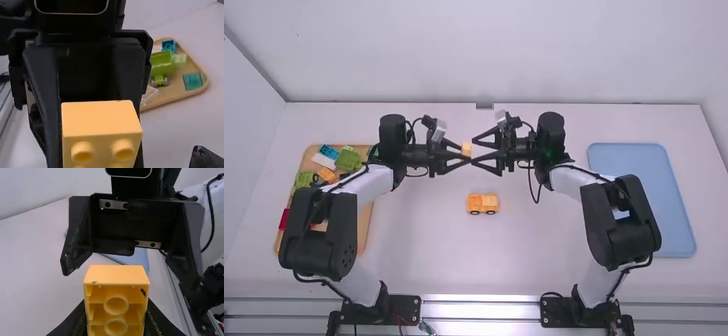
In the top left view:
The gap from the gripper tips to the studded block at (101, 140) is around 10 mm.
